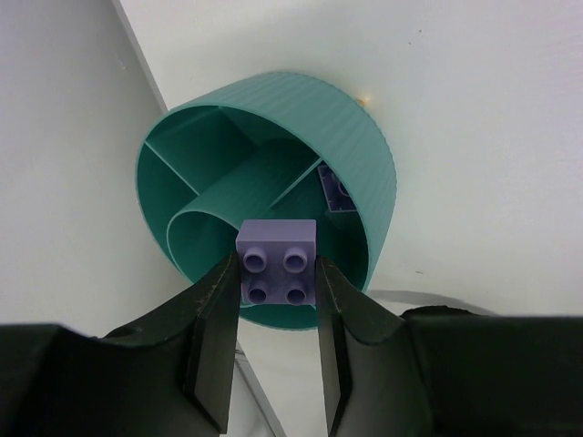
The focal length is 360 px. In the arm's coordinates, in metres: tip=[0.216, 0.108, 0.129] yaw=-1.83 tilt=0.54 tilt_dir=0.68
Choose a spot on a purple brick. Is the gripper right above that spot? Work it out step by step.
Purple brick: at (278, 248)
Spot straight below the gripper: (278, 263)
Error right in the image ≈ 0.002 m
Error up in the image ≈ 0.011 m
Image right, in the arm's axes = (cos(yaw), sin(yaw)) = (cos(-1.83), sin(-1.83)) = (-0.256, -0.967)
Image up, in the arm's axes = (-sin(yaw), cos(yaw)) = (0.967, -0.256)
Move = error right × image right + error up × image up = 0.002 × (-0.256, -0.967) + 0.011 × (0.967, -0.256) = (0.010, -0.005) m
Target = tip + move = (0.216, 0.108) + (0.010, -0.005) = (0.226, 0.103) m
Distance to move = √(0.010² + (-0.005)²) = 0.011 m
Lined up (within 0.02 m)? 0.011 < 0.02, so yes
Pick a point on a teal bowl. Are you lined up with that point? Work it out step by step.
Teal bowl: at (364, 164)
Spot straight below the gripper: (278, 263)
Error right in the image ≈ 0.019 m
Error up in the image ≈ 0.028 m
Image right, in the arm's axes = (cos(yaw), sin(yaw)) = (cos(-1.83), sin(-1.83)) = (-0.256, -0.967)
Image up, in the arm's axes = (-sin(yaw), cos(yaw)) = (0.967, -0.256)
Move = error right × image right + error up × image up = 0.019 × (-0.256, -0.967) + 0.028 × (0.967, -0.256) = (0.022, -0.026) m
Target = tip + move = (0.216, 0.108) + (0.022, -0.026) = (0.238, 0.082) m
Distance to move = √(0.022² + (-0.026)²) = 0.034 m
Lined up (within 0.02 m)? 0.034 ≥ 0.02, so no
